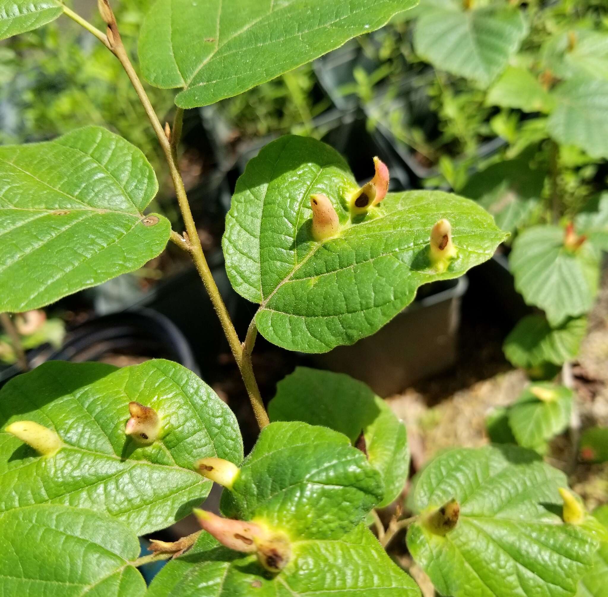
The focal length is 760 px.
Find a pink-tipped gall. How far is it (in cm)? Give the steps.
Location: (371, 189)
Edge pixels: (356, 213), (386, 165)
Apparent size = sqrt((386 - 356)^2 + (213 - 165)^2) = 57 px
Real size ≈ 1.8 cm
Depth = focal length * real size / apparent size = 760 * 1.8 / 57 = 24.0 cm
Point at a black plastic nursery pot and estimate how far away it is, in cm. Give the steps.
Location: (405, 342)
Edge pixels: (353, 376), (467, 285)
Apparent size = sqrt((467 - 353)^2 + (376 - 285)^2) = 146 px
Real size ≈ 9.0 cm
Depth = focal length * real size / apparent size = 760 * 9.0 / 146 = 46.8 cm
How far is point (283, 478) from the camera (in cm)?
21.0
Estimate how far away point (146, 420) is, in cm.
22.9
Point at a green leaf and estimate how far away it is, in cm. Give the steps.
Location: (344, 262)
Edge pixels: (222, 243), (492, 252)
Apparent size = sqrt((492 - 222)^2 + (252 - 243)^2) = 270 px
Real size ≈ 8.3 cm
Depth = focal length * real size / apparent size = 760 * 8.3 / 270 = 23.4 cm
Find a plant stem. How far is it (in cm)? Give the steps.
Location: (554, 180)
Edge pixels: (553, 141), (555, 223)
Apparent size = sqrt((555 - 553)^2 + (223 - 141)^2) = 82 px
Real size ≈ 4.2 cm
Depth = focal length * real size / apparent size = 760 * 4.2 / 82 = 38.9 cm
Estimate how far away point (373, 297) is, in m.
0.220
